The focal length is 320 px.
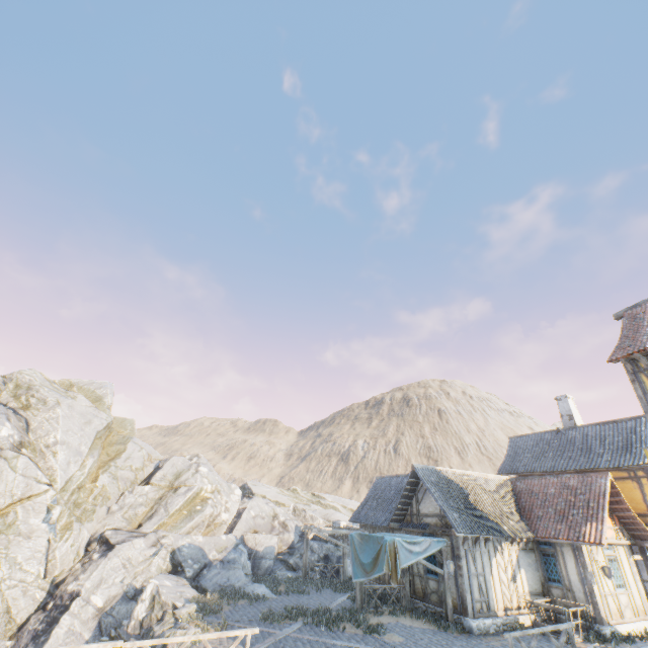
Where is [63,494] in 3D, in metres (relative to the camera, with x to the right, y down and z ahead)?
(-15.41, 10.09, 19.16)

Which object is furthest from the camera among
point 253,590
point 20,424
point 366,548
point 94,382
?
point 94,382

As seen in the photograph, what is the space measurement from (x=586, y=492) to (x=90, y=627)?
80.4 ft

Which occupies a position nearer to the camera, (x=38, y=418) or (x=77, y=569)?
(x=77, y=569)

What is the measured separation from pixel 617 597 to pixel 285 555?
1856 centimetres

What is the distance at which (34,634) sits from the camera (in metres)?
14.3

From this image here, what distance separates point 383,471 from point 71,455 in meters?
69.2

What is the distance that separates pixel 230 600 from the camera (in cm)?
1553

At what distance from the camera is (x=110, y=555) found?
17516 mm

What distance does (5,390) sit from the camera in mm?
21844

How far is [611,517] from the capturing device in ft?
54.0

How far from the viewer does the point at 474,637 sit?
1265cm

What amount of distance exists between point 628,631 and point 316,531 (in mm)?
14527

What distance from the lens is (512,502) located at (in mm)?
18594

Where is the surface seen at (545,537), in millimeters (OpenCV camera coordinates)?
(10866, 10468, 15914)

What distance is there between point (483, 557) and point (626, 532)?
8.25 metres

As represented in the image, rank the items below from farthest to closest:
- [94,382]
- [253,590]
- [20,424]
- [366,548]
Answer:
[94,382], [20,424], [253,590], [366,548]

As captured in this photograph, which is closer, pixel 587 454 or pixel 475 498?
pixel 475 498

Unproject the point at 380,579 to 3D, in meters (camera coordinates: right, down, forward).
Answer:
(3.32, 15.10, 19.14)

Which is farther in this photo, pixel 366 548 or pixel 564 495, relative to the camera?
pixel 564 495

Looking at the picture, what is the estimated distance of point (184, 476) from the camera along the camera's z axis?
24.5m

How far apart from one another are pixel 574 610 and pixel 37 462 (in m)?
28.1

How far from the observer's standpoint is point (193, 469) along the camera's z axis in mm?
25688
